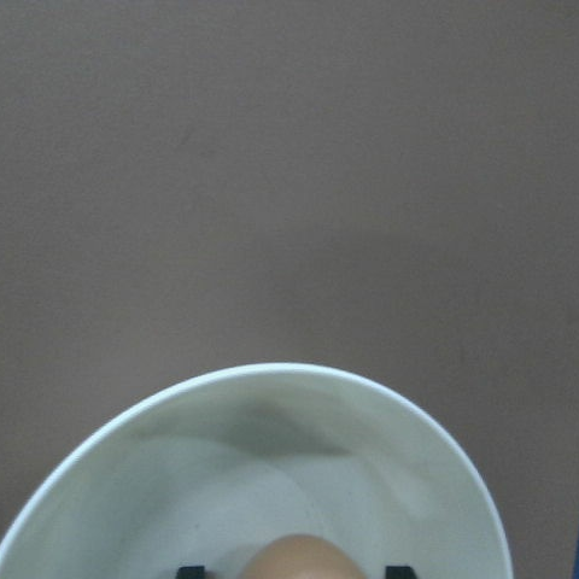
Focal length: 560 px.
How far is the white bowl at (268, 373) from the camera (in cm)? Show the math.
Physical size ~ 9.6 cm
Opposite edges: (53, 471), (477, 471)
Size in pixels = 477 - 53 = 424 px
Distance from the camera = focal length * physical size / size in pixels = 560 * 9.6 / 424 = 12.7 cm
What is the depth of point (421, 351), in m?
0.18
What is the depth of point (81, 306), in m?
0.15
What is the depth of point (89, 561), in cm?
14.6
